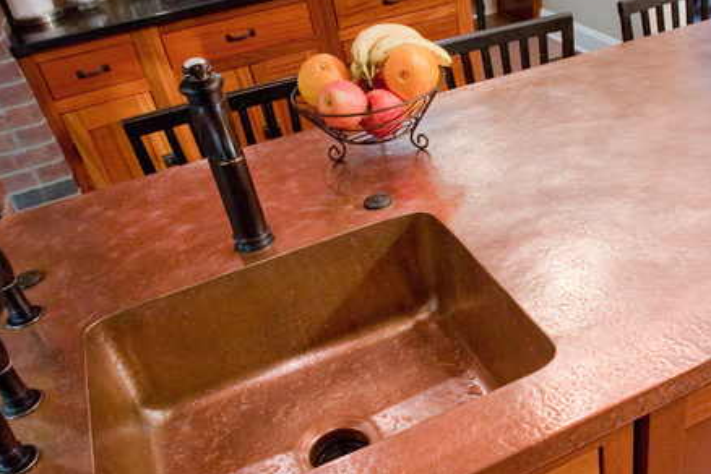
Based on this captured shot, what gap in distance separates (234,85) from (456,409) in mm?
2450

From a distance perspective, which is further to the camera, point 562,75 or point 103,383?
point 562,75

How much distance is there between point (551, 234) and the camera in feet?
3.39

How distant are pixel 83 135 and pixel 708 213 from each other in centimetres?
246

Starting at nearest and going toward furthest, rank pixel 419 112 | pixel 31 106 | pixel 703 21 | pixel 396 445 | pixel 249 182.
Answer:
pixel 396 445 < pixel 249 182 < pixel 419 112 < pixel 703 21 < pixel 31 106

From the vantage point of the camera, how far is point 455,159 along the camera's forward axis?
1.31m

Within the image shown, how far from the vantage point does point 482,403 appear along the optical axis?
79 centimetres

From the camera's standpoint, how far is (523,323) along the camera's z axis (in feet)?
2.97

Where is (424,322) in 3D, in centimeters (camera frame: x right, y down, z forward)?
(13, 15, 124)

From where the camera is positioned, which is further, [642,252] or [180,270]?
[180,270]

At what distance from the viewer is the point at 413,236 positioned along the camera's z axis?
3.95 ft

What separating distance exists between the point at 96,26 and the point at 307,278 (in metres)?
1.95

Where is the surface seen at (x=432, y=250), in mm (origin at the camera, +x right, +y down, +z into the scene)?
(134, 24, 1188)

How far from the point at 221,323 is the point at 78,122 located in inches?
77.1

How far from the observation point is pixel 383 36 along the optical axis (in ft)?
4.45

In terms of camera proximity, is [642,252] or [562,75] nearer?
[642,252]

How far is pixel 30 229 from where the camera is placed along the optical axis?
139 cm

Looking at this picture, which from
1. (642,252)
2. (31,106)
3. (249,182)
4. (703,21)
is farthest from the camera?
(31,106)

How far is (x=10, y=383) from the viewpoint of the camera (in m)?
0.93

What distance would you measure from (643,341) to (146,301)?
2.34 ft

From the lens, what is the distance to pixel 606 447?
822 mm

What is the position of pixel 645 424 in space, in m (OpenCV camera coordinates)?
(0.37, 0.24, 0.83)

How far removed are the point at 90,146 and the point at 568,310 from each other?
244cm
